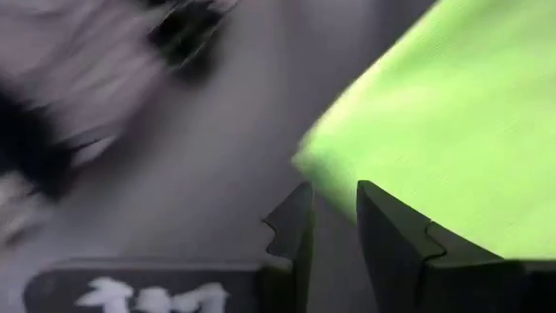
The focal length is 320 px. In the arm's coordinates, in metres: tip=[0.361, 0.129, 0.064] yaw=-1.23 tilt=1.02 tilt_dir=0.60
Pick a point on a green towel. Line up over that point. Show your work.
Green towel: pixel (471, 123)
Spot straight below the gripper: (375, 247)
Offset right in the picture ≈ 0.062 m
Offset up in the picture ≈ 0.060 m
Picture right, in the arm's axes = (cos(yaw), sin(yaw)) = (cos(-1.23), sin(-1.23)) = (0.334, -0.942)
Picture up, in the arm's axes = (-sin(yaw), cos(yaw)) = (0.942, 0.334)
Move = offset right × picture right + offset up × picture up = 0.062 × (0.334, -0.942) + 0.060 × (0.942, 0.334) = (0.077, -0.038) m
New position = tip + move = (0.361, 0.129) + (0.077, -0.038) = (0.438, 0.091) m
Distance to move = √(0.077² + (-0.038)²) = 0.086 m
Lined up already (within 0.02 m)? 0.086 ≥ 0.02, so no
